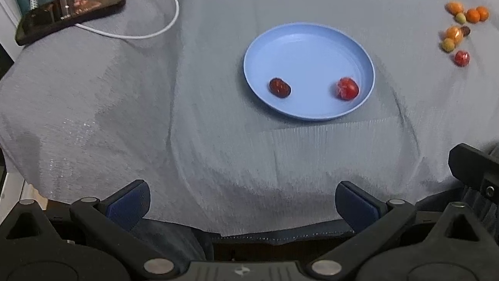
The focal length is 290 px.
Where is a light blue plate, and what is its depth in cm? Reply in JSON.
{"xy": [310, 42], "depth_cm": 46.6}
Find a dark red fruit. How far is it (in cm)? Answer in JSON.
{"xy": [279, 87], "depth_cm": 40.2}
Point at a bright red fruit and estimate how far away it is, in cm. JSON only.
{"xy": [347, 88], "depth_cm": 38.5}
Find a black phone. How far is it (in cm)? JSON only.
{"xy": [71, 11], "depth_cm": 30.6}
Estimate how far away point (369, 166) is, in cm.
34.0
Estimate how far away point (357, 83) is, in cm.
40.6
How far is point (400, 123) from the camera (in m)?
0.366
